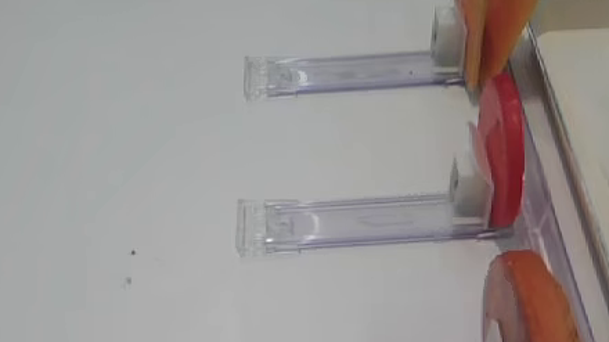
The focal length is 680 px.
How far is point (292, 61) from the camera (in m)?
0.50
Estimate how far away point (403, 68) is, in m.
0.49
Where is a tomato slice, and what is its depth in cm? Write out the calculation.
Pixel: (501, 128)
Edges: (496, 76), (509, 225)
Size in the image = √((509 - 496)² + (225 - 76)²) = 150 px
True size ≈ 8.0 cm
Depth = focal length · true size / size in the image = 680 · 8.0 / 150 = 36.3 cm
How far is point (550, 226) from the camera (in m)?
0.40
